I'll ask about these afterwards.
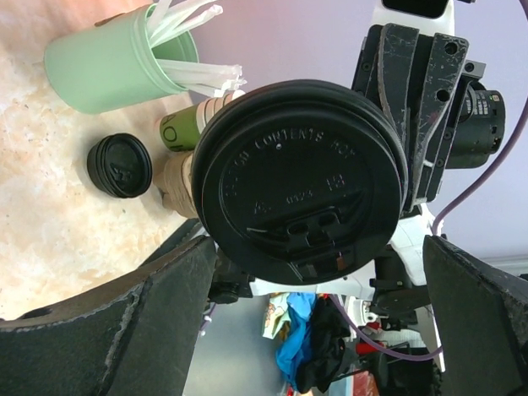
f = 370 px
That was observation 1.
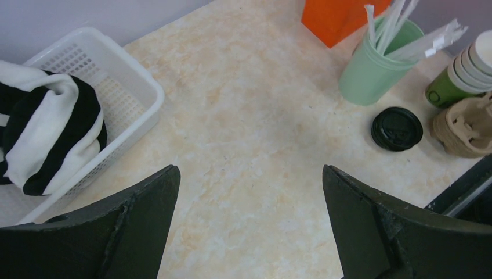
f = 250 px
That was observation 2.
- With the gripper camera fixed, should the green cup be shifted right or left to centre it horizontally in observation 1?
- right
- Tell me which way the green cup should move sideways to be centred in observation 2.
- left
